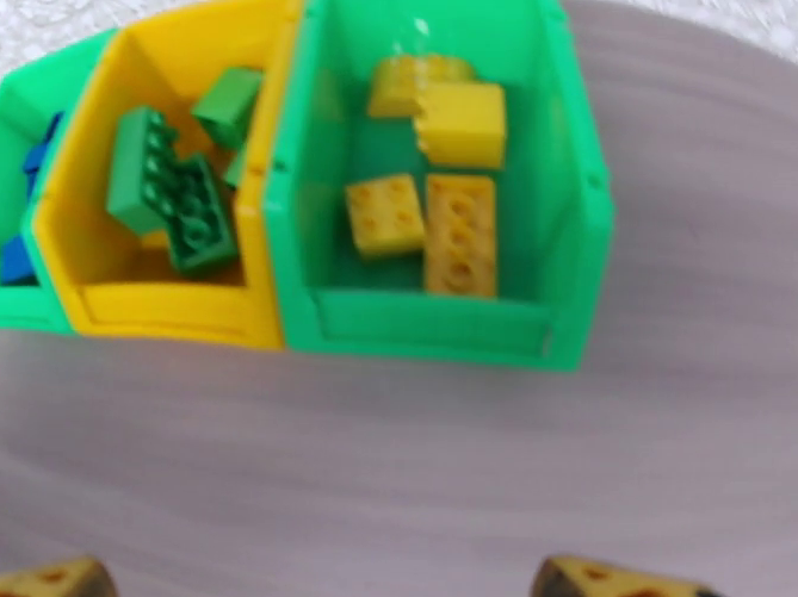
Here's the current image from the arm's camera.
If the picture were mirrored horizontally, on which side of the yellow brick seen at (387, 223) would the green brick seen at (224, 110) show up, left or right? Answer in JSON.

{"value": "right"}

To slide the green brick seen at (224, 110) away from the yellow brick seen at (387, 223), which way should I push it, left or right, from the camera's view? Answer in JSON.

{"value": "left"}

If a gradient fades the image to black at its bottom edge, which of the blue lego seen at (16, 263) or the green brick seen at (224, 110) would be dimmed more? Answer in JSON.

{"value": "the blue lego"}

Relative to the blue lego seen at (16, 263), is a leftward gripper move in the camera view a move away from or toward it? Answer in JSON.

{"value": "toward"}

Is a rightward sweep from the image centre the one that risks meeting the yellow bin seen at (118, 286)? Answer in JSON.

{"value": "no"}

